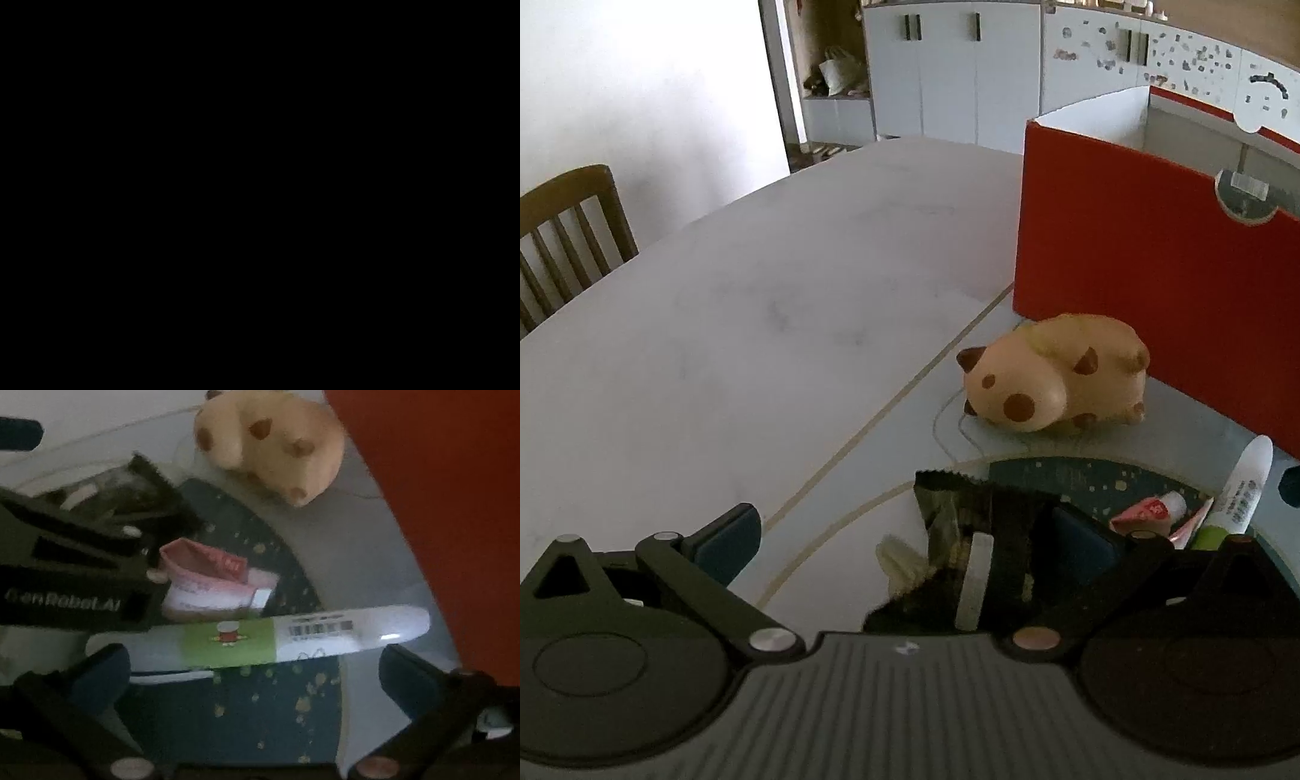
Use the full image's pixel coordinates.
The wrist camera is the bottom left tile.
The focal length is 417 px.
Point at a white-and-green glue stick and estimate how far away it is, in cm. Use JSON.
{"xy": [265, 639], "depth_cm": 15.8}
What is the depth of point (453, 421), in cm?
13.5
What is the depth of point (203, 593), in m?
0.165
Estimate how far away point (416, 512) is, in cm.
18.2
